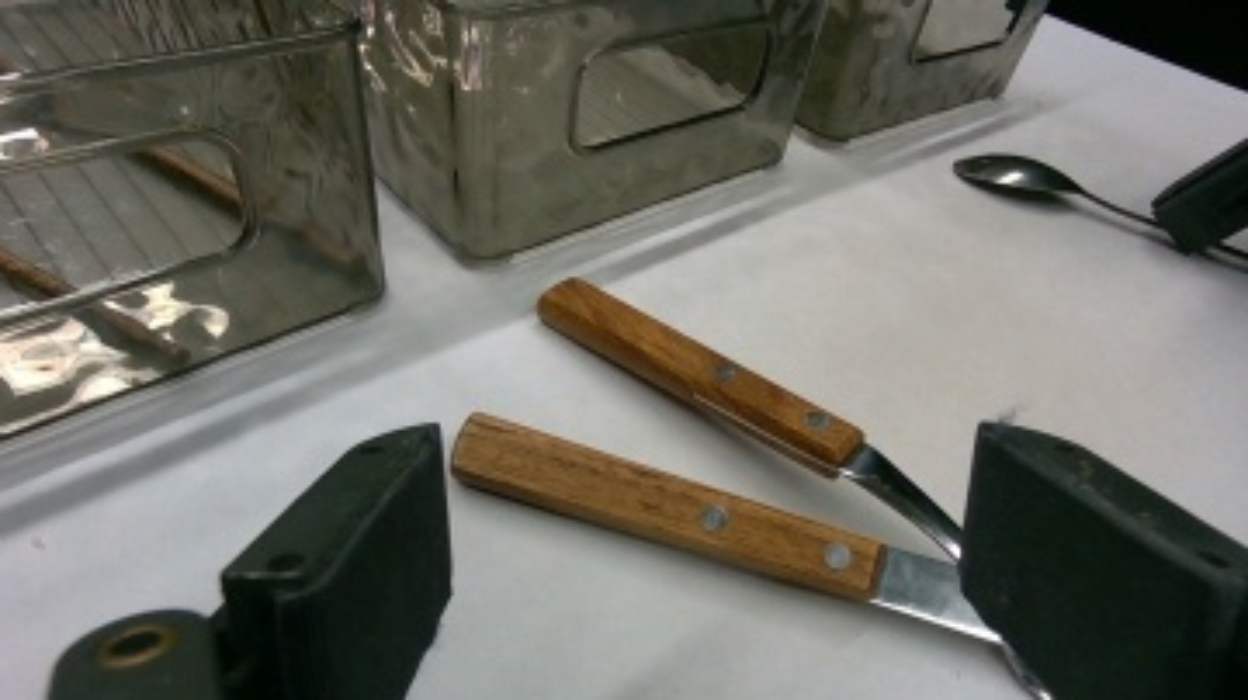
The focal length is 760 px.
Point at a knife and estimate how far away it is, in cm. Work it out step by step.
Pixel: (712, 382)
Opposite edges: (746, 431), (774, 383)
Apparent size = √((774 - 746)² + (431 - 383)²) = 56 px
Physical size ≈ 1.4 cm
Distance from the camera = focal length · physical size / apparent size = 760 · 1.4 / 56 = 19.0 cm
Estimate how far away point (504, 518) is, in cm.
17.2
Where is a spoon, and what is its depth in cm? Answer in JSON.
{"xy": [1007, 175], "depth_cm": 31.5}
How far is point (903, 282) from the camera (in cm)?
26.2
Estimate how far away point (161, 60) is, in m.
0.141
